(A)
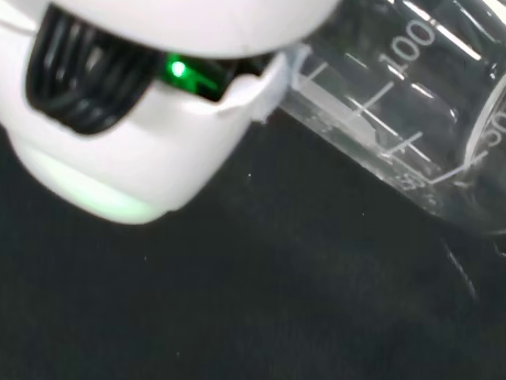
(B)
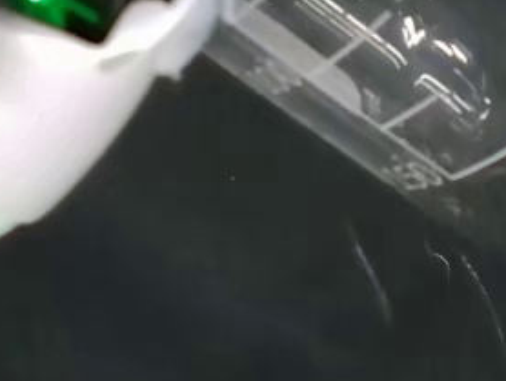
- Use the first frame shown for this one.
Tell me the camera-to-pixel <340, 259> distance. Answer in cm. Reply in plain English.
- Pixel <340, 259> sits about 25.5 centimetres away.
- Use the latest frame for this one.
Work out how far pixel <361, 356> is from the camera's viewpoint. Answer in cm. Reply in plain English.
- 28.6 centimetres, roughly.
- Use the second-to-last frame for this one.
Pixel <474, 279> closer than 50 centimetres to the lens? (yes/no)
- yes
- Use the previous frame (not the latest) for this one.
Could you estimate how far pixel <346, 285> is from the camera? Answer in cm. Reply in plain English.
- Estimated at 25.4 centimetres.
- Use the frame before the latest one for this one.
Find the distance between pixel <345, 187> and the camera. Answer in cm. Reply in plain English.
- It's about 25.9 centimetres away.
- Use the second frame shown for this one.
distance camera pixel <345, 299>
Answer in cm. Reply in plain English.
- The depth is 28.4 centimetres.
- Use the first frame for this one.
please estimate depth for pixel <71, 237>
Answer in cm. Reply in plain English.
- 23.3 centimetres from the camera.
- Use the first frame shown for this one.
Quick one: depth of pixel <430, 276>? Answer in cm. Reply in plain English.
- Roughly 26.3 centimetres from the viewpoint.
